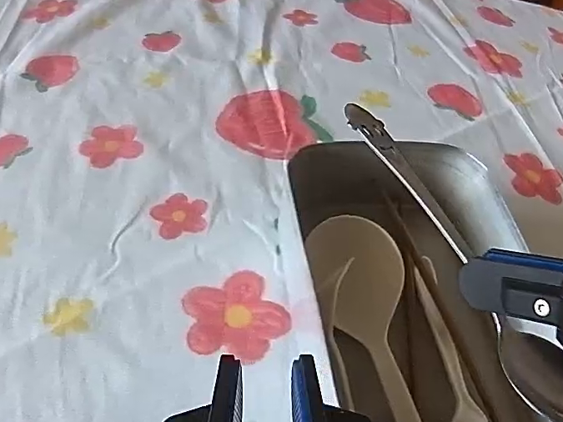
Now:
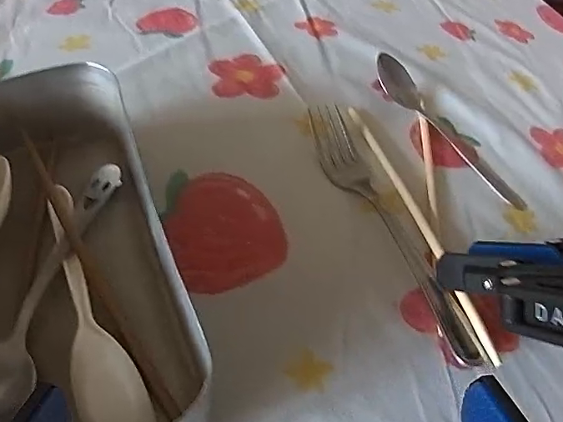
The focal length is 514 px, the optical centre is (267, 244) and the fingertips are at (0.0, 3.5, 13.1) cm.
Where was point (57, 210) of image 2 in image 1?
[428, 283]
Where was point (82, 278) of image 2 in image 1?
[456, 357]
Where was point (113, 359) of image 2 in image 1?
out of view
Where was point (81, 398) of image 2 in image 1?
out of view
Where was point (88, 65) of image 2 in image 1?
[458, 150]
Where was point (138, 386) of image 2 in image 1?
out of view
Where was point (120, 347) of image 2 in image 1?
out of view
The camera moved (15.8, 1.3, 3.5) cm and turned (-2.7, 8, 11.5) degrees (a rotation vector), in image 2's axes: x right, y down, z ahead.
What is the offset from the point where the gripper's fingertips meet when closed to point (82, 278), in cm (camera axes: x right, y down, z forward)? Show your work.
Same point in image 1: (456, 357)
Lens distortion: too large to triangulate
Estimated depth ≈ 22.9 cm
Right of the camera ≈ -8.6 cm
Down from the camera ≈ 1.6 cm
Offset = (right, down, depth) − fingertips = (-8.6, 1.6, 22.9) − (0.0, 3.5, 13.1) = (-8.6, -1.9, 9.8) cm
Between the fingers? no
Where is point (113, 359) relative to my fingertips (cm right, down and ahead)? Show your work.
Same point in image 1: out of view, so can't triangulate
Estimated depth ≈ 20.4 cm
Right of the camera ≈ -6.4 cm
Down from the camera ≈ 4.8 cm
Offset = (right, down, depth) − fingertips = (-6.4, 4.8, 20.4) − (0.0, 3.5, 13.1) = (-6.4, 1.3, 7.3) cm
Between the fingers? no
